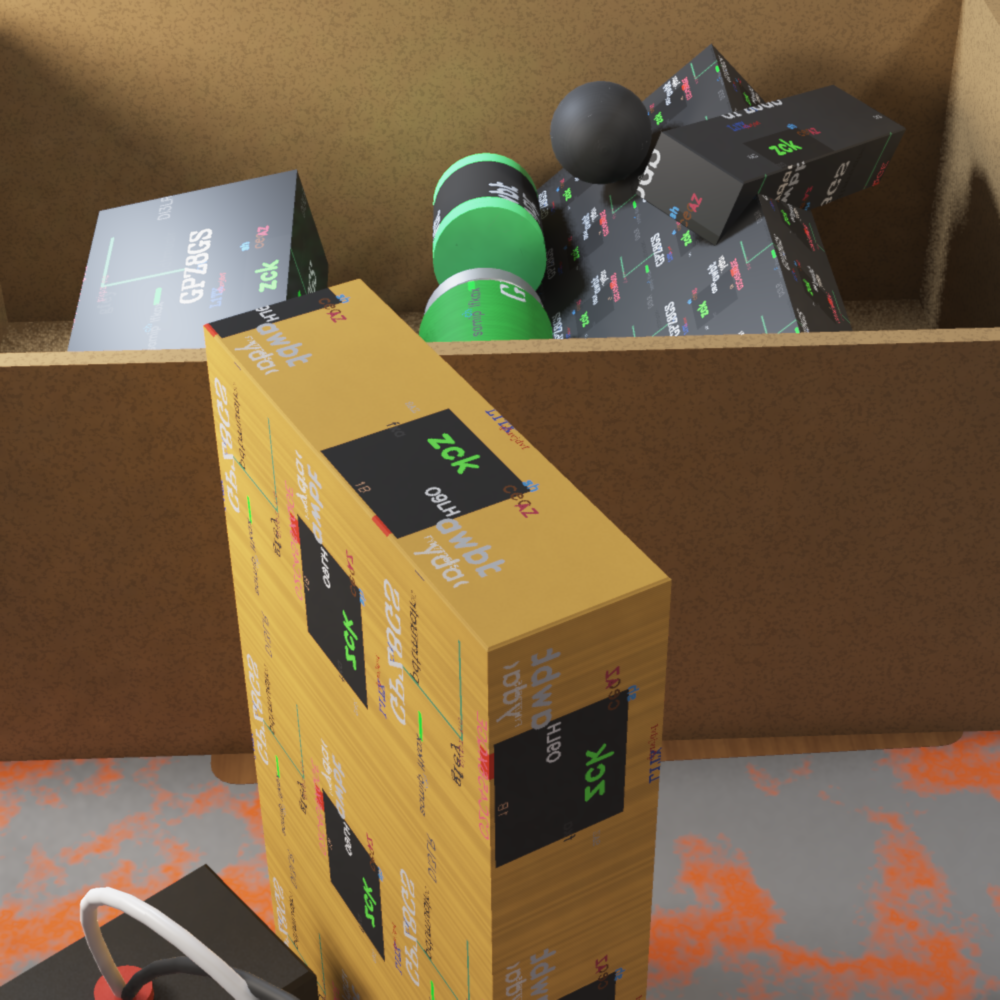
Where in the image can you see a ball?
[600,132]

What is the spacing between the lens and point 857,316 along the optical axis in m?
1.195

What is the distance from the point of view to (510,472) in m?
0.541

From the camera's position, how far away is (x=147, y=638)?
847 millimetres

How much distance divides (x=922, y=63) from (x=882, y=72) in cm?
2.4

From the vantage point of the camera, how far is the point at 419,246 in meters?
1.175

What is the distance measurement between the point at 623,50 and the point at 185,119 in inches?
10.28

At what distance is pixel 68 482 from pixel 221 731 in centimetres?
15.5

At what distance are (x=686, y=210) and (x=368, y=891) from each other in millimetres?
420

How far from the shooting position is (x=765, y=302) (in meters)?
0.862

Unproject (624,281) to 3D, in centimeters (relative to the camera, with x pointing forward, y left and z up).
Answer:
(97.3, -6.4, 11.3)

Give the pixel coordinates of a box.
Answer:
(434, 671)

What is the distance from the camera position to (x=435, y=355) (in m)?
0.590

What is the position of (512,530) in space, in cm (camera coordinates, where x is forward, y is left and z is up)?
(51.9, -0.3, -0.8)

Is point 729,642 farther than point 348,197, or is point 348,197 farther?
point 348,197

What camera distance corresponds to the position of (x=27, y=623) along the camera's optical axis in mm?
839

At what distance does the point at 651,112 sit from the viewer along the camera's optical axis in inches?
42.29

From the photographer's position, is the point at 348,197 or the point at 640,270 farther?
the point at 348,197

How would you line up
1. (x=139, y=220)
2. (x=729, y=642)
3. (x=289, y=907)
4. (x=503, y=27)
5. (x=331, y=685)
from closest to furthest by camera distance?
(x=331, y=685)
(x=289, y=907)
(x=729, y=642)
(x=139, y=220)
(x=503, y=27)
